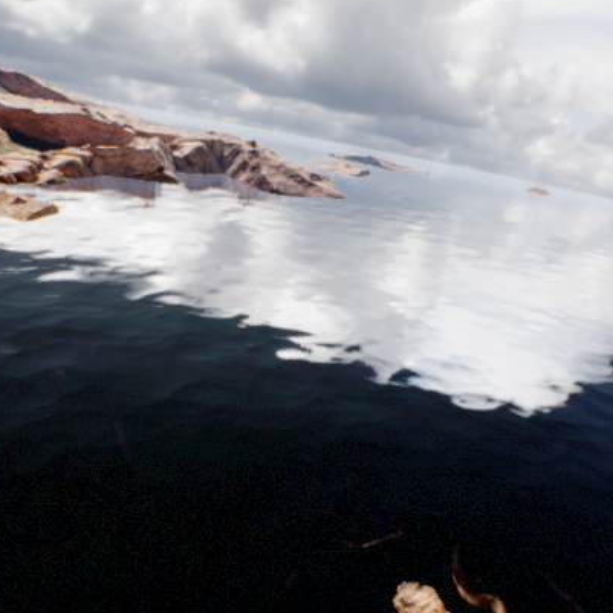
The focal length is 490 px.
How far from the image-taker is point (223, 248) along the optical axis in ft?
256

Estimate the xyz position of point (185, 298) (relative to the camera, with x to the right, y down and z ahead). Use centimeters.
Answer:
(-1378, -73, 5578)

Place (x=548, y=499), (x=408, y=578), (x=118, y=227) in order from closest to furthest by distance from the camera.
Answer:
(x=408, y=578), (x=548, y=499), (x=118, y=227)

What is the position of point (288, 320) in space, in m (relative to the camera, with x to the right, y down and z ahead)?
(-2.08, 1.69, 55.26)

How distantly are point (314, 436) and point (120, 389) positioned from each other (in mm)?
15239

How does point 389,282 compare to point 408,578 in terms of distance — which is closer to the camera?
point 408,578

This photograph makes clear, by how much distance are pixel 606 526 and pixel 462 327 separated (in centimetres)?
3348

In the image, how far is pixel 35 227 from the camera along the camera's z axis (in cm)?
7107

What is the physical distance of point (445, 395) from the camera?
45119 mm

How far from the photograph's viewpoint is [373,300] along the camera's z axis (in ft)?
220

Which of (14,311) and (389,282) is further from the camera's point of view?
(389,282)

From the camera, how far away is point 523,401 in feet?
153

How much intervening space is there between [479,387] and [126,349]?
3355 cm

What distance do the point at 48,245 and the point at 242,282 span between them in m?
25.9

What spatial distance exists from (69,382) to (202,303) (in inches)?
824

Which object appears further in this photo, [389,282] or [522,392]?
[389,282]

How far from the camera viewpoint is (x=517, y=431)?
41.3 metres

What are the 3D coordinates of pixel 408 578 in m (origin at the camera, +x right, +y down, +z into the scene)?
(5.47, 14.53, 25.11)

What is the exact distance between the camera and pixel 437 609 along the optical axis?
23.0m

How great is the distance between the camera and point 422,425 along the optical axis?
39549mm

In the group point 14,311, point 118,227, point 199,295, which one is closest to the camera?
point 14,311

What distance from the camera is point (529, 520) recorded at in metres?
31.1

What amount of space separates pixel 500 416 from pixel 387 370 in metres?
11.0
